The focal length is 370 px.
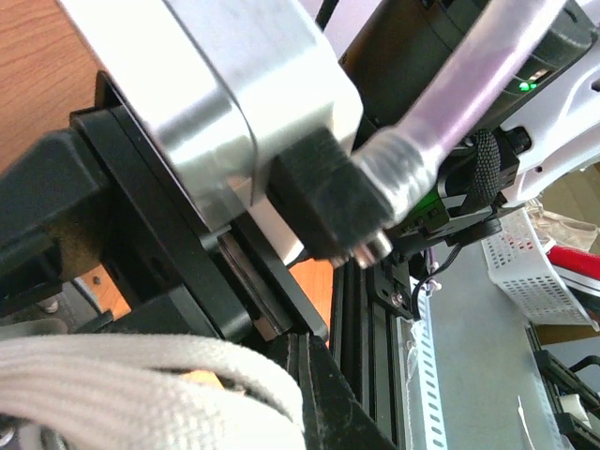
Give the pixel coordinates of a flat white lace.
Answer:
(141, 380)

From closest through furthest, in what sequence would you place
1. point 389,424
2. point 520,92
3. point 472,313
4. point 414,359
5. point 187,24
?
point 187,24
point 520,92
point 389,424
point 414,359
point 472,313

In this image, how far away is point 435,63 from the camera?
0.350 feet

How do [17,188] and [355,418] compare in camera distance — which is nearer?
[355,418]

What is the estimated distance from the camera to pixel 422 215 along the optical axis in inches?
7.40

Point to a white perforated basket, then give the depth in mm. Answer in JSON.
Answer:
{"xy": [530, 272], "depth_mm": 643}

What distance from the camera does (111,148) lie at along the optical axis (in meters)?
0.091

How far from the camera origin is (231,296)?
9.2 centimetres

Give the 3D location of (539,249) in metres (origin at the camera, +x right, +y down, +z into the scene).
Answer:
(0.422, 0.040, 0.631)

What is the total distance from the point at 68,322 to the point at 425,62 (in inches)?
6.24

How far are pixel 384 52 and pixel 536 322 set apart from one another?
83.9 cm

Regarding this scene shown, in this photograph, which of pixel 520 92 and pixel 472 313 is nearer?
pixel 520 92

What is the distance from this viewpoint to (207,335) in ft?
0.280

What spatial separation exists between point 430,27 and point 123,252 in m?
0.111

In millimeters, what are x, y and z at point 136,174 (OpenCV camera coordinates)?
(-40, -13, 92)

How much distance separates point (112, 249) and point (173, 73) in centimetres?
9.5

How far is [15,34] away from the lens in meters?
0.229

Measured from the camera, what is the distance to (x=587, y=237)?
80.4 cm

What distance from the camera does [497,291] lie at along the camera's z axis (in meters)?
0.697
